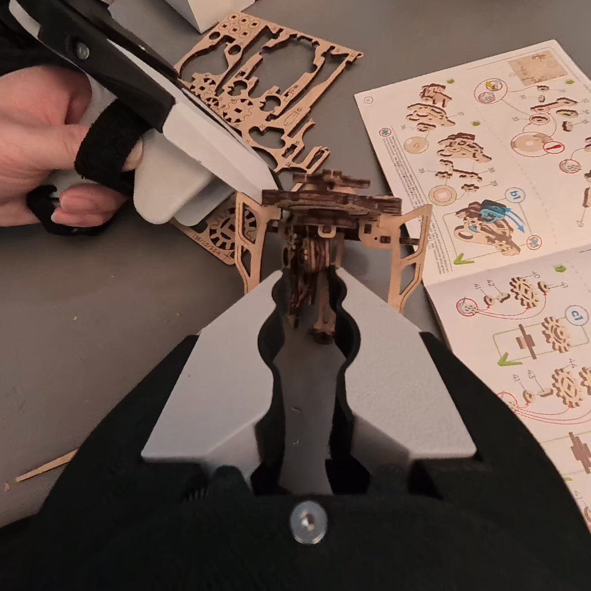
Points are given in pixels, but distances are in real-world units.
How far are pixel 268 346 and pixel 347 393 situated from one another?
3.3cm

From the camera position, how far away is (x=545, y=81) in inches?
7.86

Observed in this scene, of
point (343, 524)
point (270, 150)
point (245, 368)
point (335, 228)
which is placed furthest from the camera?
point (270, 150)

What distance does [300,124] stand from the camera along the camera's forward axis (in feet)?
0.733

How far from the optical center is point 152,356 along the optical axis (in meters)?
0.184

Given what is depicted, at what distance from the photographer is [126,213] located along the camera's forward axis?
0.742 ft

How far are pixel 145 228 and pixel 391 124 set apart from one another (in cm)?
17.7

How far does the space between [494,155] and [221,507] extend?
0.712 feet

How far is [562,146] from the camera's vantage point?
0.174m

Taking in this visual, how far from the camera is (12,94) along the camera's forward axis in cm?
16.2

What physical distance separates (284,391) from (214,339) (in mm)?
80

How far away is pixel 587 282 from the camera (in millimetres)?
149

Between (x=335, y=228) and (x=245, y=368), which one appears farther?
(x=335, y=228)

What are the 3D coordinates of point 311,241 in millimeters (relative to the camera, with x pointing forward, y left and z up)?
(138, -7, 23)

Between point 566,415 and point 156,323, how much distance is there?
0.689 ft

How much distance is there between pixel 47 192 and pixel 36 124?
4.0cm

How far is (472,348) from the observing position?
14.9cm

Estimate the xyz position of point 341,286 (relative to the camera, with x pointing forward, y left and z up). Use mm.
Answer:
(118, -17, 3)

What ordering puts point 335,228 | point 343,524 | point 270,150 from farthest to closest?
1. point 270,150
2. point 335,228
3. point 343,524

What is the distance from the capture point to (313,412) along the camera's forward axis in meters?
0.157

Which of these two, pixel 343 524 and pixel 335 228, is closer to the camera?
pixel 343 524

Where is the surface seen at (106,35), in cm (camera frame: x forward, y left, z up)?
(14.5, 8.1, 11.2)
